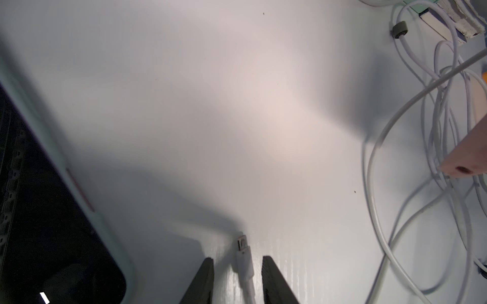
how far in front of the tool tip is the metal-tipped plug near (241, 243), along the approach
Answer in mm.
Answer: 10mm
